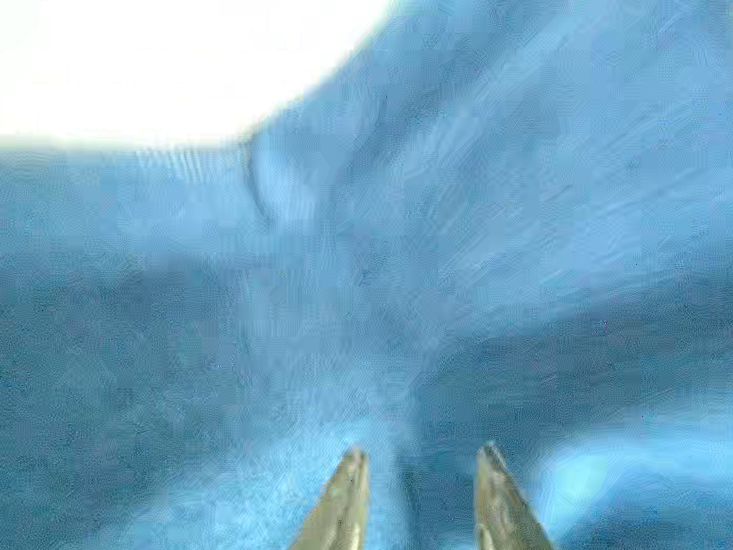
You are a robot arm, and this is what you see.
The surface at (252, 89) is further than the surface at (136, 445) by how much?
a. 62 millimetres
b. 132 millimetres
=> a
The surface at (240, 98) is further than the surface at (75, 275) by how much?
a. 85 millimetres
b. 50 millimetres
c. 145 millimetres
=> b
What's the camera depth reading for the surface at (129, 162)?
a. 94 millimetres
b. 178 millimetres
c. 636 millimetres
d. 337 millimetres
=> b
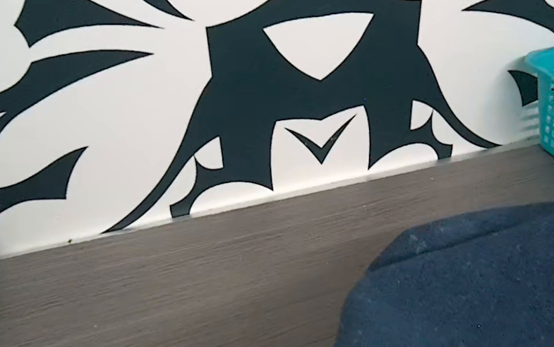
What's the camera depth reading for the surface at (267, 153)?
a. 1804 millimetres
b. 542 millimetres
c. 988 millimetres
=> b
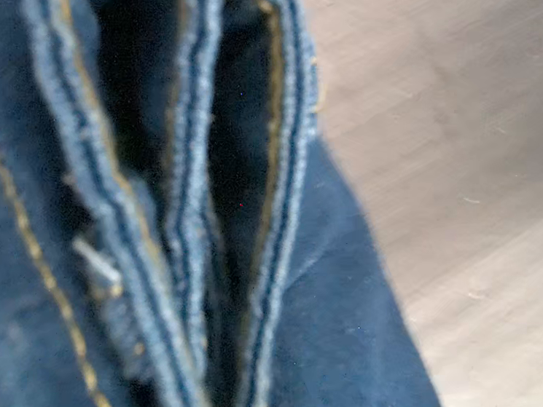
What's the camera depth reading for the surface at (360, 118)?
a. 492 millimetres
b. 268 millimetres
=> b
